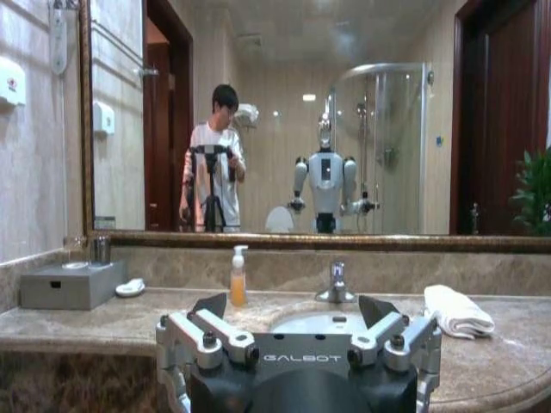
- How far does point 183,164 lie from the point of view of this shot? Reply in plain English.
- Point 183,164 is at a depth of 251.7 cm.
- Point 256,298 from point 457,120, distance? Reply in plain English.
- The segment joining point 256,298 and point 457,120 has a length of 201.6 cm.
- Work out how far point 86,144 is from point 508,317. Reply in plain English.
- From point 86,144 to point 508,317 it is 165.7 cm.
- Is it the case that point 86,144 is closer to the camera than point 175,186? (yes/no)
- yes
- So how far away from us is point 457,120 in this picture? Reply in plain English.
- From where the picture was taken, point 457,120 is about 217.6 cm away.
